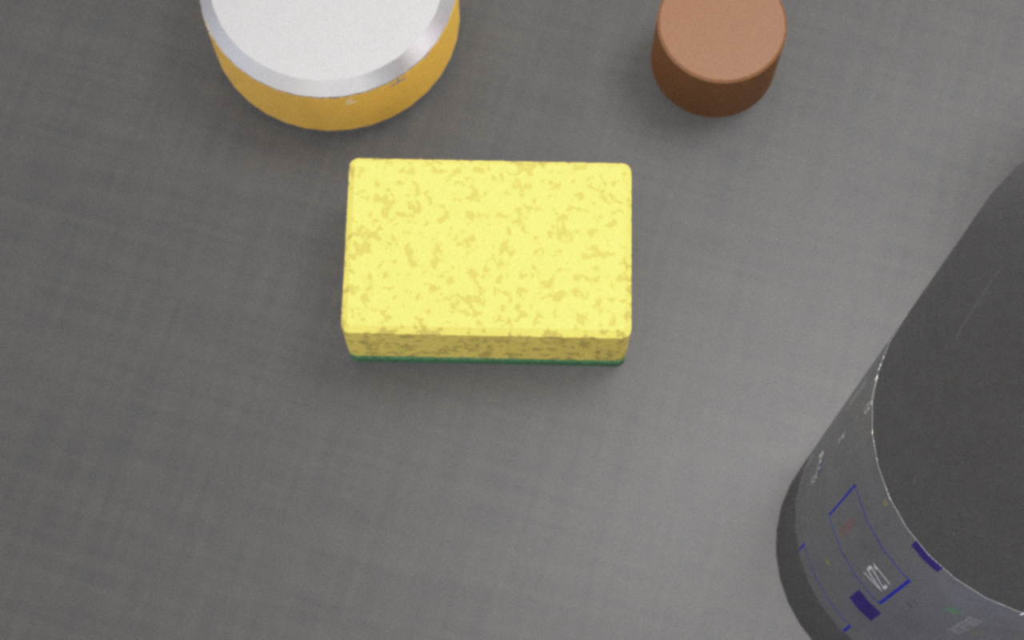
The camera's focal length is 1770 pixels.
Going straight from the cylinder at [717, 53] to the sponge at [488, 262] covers 4 inches.
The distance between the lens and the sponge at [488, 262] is 22 inches.
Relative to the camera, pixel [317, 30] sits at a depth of 23 inches.
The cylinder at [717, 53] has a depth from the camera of 23 inches.
